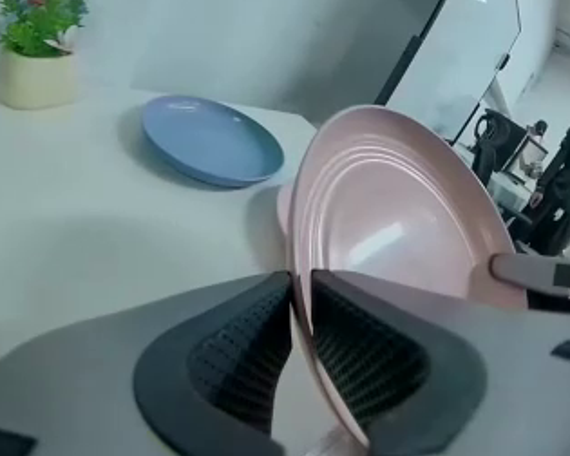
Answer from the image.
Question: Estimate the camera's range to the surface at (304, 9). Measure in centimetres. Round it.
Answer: Close to 69 centimetres.

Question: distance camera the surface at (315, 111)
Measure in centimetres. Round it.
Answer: Roughly 110 centimetres from the viewpoint.

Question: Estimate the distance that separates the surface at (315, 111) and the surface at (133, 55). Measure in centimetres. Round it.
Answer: Approximately 83 centimetres.

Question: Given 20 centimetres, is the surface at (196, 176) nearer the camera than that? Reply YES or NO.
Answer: NO.

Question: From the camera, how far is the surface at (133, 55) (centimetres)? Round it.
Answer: Roughly 41 centimetres.

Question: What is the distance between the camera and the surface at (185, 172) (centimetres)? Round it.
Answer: Looks like 35 centimetres.

